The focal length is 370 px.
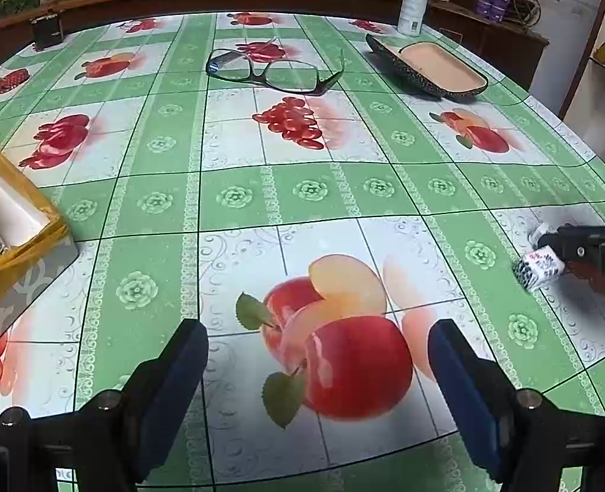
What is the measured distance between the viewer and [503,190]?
10.58 inches

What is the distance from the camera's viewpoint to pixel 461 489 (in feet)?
0.395

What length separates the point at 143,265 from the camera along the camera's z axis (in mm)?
187

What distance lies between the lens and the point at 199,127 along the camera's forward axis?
0.285 metres

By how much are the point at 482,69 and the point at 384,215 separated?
1.381 feet

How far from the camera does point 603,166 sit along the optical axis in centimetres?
31.2

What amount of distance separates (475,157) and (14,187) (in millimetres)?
371

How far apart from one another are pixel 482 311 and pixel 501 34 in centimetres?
153.6

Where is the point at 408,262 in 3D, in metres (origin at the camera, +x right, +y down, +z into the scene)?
(0.061, 0.010, 0.206)

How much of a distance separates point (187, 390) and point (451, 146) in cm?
29.8

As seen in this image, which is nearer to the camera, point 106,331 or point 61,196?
point 106,331

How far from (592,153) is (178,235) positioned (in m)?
0.443

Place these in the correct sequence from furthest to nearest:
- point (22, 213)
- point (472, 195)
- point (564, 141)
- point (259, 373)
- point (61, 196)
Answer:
point (564, 141), point (472, 195), point (61, 196), point (22, 213), point (259, 373)

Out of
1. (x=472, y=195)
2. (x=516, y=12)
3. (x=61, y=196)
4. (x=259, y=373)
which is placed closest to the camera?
(x=259, y=373)

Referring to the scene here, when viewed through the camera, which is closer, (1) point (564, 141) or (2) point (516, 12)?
(1) point (564, 141)

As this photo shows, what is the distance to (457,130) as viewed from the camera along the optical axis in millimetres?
330

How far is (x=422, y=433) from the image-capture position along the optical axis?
0.139m

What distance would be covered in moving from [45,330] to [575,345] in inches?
11.67

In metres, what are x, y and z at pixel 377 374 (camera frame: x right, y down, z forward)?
(0.034, 0.059, 0.158)

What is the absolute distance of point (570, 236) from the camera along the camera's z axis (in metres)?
0.187

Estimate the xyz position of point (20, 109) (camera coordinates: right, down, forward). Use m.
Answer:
(-0.321, -0.147, 0.302)

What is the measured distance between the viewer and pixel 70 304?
0.164m

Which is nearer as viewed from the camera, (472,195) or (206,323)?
(206,323)
